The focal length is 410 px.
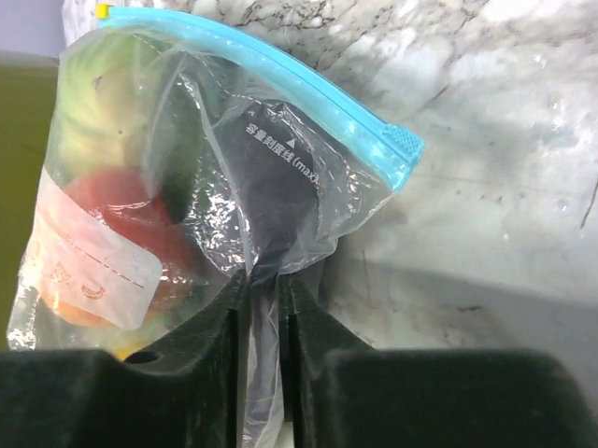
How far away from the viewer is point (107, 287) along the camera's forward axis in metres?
0.149

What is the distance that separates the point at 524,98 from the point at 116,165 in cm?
14.4

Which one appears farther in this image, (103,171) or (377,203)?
(103,171)

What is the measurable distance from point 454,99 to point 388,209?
0.044 m

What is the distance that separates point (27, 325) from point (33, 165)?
0.635ft

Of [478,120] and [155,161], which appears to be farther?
[155,161]

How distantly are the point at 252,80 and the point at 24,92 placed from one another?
0.251 m

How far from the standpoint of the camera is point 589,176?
9.8 centimetres

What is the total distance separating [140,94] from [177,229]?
6.2 cm

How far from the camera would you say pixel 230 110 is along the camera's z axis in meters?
0.147

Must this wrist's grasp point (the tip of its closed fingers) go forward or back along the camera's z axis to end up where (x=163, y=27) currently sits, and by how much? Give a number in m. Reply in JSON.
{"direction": "forward", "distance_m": 0.028}

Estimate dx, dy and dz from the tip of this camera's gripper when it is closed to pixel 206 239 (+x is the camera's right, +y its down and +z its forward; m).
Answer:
(-0.023, -0.014, 0.001)

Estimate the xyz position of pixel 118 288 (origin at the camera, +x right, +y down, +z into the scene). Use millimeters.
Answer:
(-68, 24, 149)

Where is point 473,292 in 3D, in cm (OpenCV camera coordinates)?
(5.4, 2.1, 12.6)

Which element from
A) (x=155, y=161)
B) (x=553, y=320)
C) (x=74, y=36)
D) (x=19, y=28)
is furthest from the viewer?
(x=19, y=28)

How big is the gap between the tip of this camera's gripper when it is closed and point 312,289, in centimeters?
3.3

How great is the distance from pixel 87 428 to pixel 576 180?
0.112 meters

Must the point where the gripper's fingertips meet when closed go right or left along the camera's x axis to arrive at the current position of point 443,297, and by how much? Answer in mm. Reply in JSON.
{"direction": "right", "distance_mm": 60}

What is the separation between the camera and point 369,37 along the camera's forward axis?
0.147 metres

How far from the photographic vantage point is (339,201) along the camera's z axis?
0.444 ft

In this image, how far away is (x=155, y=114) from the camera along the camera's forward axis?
16.3 centimetres

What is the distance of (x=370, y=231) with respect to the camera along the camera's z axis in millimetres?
158

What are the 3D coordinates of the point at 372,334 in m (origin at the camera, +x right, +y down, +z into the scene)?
(0.030, 0.045, 0.164)

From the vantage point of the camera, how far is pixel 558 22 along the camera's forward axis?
0.326 feet

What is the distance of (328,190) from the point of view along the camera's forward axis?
0.137 metres

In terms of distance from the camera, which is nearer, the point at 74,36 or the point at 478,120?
the point at 478,120

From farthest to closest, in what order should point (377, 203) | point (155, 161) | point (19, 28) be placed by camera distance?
point (19, 28), point (155, 161), point (377, 203)
